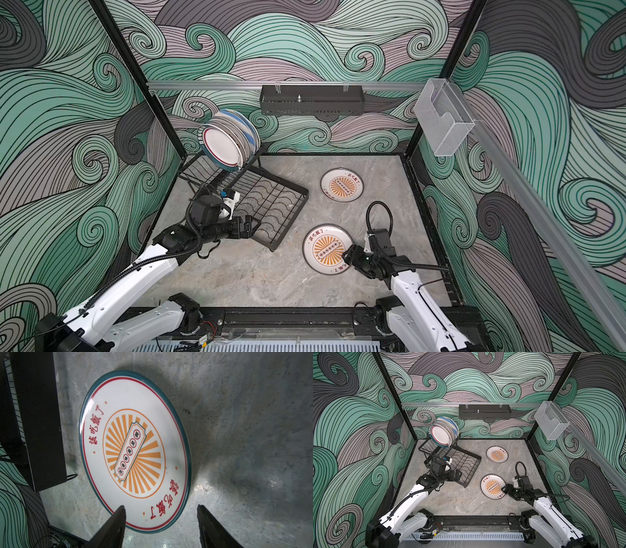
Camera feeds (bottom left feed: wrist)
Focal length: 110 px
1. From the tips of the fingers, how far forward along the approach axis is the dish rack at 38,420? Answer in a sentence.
Depth-wise, along the approach, the dish rack at 38,420 lies in front of the fingers by 13.1cm.
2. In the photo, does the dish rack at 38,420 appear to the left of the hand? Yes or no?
yes
